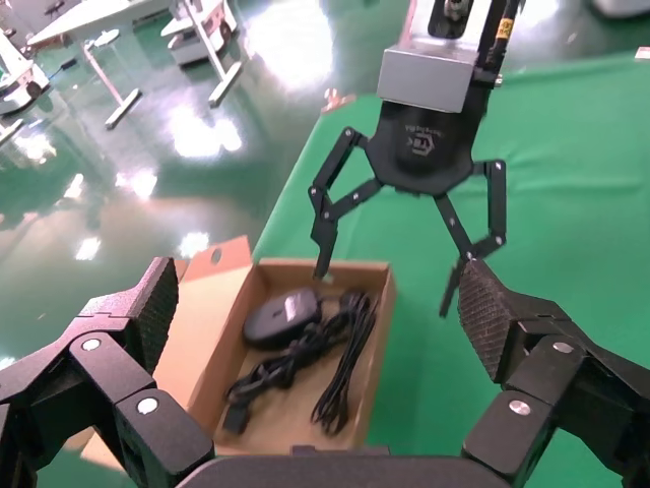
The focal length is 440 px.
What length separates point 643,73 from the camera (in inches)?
26.73

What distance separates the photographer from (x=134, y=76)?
13.463ft

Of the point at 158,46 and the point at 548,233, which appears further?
the point at 158,46

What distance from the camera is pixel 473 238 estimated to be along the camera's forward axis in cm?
57.2

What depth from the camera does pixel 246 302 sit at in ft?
1.865

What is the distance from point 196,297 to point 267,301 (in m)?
0.120

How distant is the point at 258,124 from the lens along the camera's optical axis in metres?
2.667

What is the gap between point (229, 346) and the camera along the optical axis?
21.00 inches

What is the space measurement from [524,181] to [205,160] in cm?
222.5

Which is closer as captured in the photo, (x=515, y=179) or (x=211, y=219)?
(x=515, y=179)

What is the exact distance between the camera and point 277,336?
1.723 feet

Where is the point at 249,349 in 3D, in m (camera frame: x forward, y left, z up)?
(0.558, 0.097, -0.134)

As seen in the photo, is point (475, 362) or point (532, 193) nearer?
point (475, 362)

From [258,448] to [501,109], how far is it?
612 millimetres

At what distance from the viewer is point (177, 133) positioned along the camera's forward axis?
291.0 centimetres

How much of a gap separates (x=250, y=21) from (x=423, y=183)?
426.4cm

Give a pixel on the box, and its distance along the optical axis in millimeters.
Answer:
(337, 357), 511 millimeters

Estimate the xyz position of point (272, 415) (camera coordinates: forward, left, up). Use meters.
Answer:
(0.486, 0.059, -0.191)
